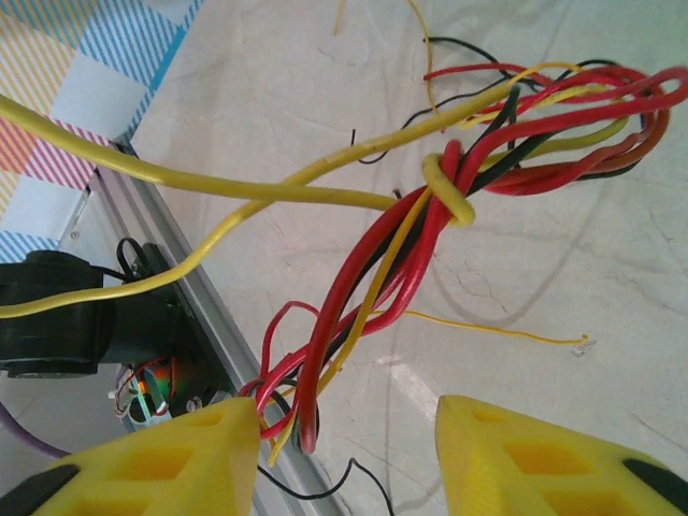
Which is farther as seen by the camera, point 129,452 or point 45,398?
point 45,398

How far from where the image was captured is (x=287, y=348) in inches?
12.01

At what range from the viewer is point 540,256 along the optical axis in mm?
212

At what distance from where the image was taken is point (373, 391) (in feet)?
0.841

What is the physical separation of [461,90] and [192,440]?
24.7 centimetres

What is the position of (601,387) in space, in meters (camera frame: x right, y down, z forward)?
(0.117, 0.057, 0.187)

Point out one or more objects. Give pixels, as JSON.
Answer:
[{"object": "red-and-black wire knot", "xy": [439, 215]}]

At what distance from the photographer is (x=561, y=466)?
6.6 centimetres

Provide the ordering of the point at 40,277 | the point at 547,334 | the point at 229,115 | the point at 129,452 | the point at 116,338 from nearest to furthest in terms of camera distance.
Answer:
the point at 129,452, the point at 547,334, the point at 40,277, the point at 116,338, the point at 229,115

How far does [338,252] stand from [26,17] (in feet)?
1.445

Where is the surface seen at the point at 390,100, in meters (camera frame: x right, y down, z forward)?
(0.035, -0.108, 0.287)

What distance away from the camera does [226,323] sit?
35.3 cm

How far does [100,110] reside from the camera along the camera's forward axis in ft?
1.765

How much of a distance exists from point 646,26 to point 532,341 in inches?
6.33

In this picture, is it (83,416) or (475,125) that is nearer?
(475,125)

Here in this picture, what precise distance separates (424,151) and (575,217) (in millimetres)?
98

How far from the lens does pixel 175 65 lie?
1.603ft

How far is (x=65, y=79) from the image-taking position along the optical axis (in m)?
0.494
